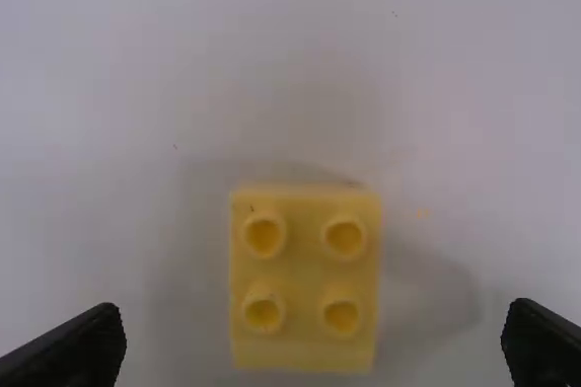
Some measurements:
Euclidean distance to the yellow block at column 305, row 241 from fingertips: 25 millimetres
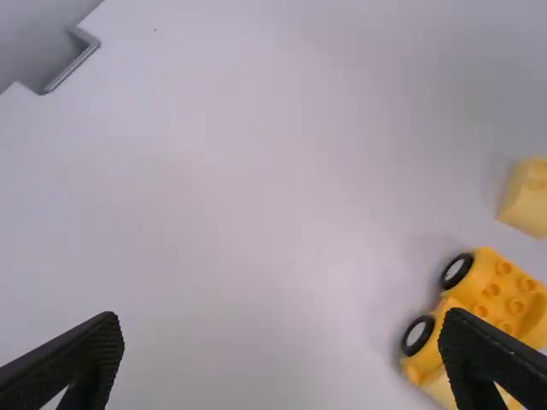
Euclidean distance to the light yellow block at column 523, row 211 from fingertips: 209 millimetres
